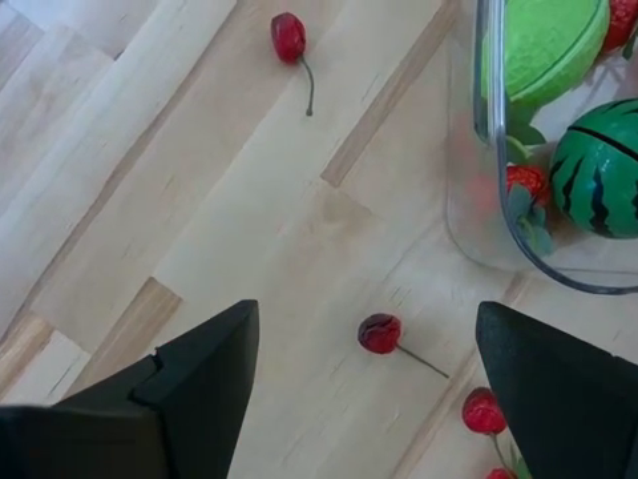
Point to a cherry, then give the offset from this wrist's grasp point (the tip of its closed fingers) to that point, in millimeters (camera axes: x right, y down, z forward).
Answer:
[379, 333], offset (17, 25, 100)

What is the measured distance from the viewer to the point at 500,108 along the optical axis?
0.133 meters

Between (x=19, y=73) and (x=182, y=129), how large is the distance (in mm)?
99

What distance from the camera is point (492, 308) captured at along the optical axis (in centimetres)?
10.0

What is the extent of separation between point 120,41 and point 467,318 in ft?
0.805

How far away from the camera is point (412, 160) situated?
23.4cm

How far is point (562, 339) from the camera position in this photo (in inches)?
3.16

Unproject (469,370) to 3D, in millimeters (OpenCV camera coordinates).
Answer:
(79, 69, 223)

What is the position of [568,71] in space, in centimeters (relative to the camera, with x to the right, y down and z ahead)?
(11.5, -7.7, 19.4)

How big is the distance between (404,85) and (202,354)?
0.674 ft

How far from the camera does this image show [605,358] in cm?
7.3

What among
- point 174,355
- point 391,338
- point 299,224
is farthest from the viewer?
point 299,224

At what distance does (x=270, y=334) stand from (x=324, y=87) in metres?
0.138

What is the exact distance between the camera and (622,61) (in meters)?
0.234

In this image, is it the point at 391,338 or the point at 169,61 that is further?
the point at 169,61

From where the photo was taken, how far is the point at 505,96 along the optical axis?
136 millimetres

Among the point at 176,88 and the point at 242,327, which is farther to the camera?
the point at 176,88

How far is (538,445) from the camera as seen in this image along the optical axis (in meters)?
0.079
